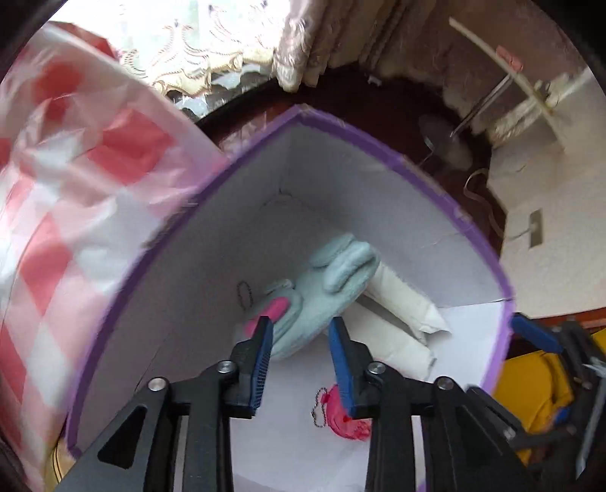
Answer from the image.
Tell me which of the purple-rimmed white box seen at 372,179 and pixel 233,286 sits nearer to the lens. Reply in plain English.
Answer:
Comparing the purple-rimmed white box seen at 372,179 and pixel 233,286, the smaller distance from the camera belongs to the purple-rimmed white box seen at 372,179.
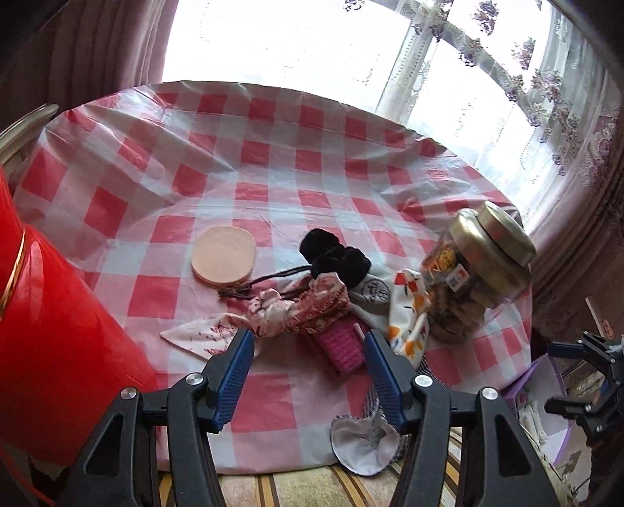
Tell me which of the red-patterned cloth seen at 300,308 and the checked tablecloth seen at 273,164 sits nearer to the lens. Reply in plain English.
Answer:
Comparing the red-patterned cloth seen at 300,308 and the checked tablecloth seen at 273,164, the smaller distance from the camera belongs to the red-patterned cloth.
